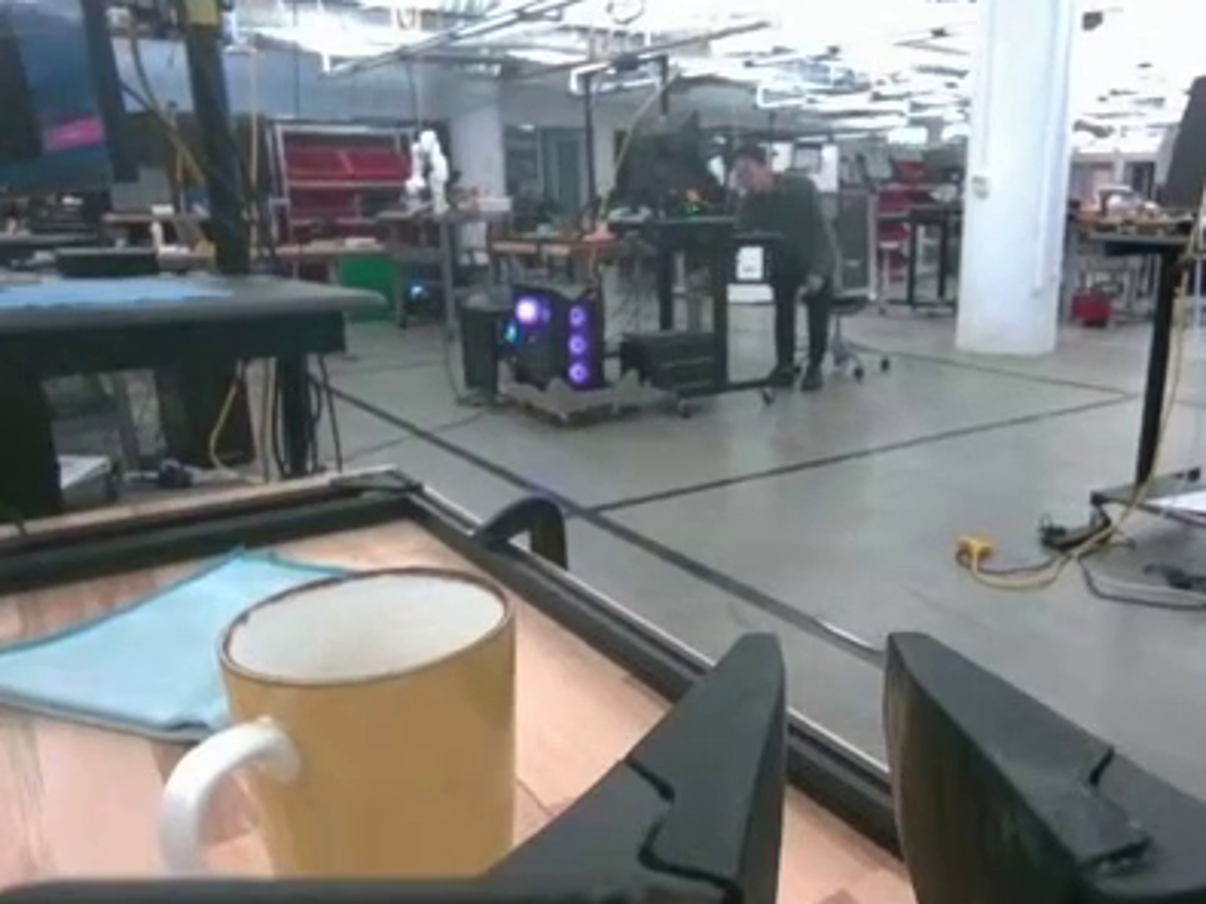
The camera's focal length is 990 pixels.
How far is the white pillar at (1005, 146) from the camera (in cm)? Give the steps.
Real size: about 50.6 cm
Endpoints: (968, 144), (1069, 151)
Apparent size = sqrt((1069 - 968)^2 + (151 - 144)^2) = 101 px
Distance = focal length * real size / apparent size = 990 * 50.6 / 101 = 496.0 cm
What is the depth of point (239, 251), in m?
1.497
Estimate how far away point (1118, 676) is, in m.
2.351
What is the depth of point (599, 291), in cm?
464.4
